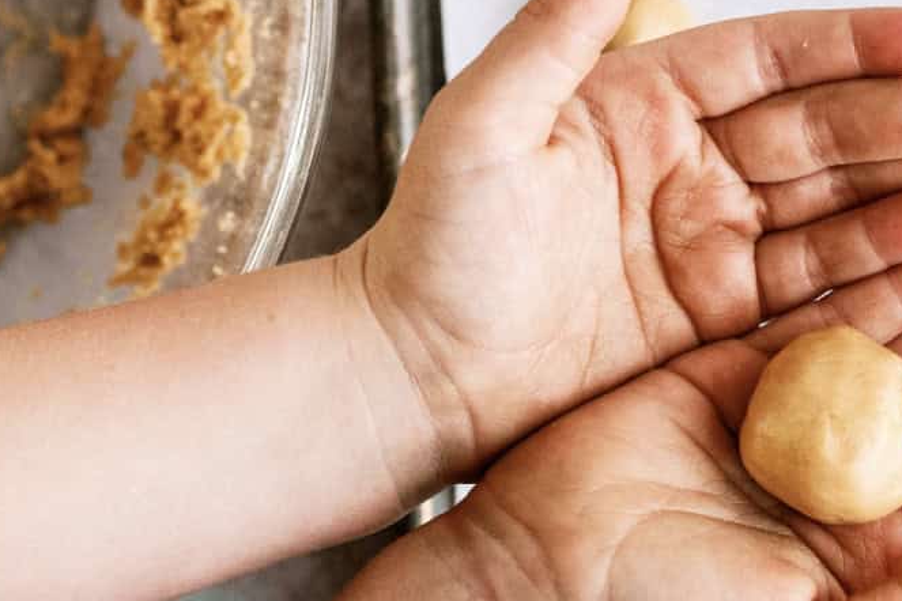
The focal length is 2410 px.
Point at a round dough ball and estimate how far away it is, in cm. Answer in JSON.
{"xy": [840, 427], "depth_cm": 39.1}
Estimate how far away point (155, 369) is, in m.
0.414
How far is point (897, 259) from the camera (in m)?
0.438
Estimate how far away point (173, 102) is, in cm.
51.0
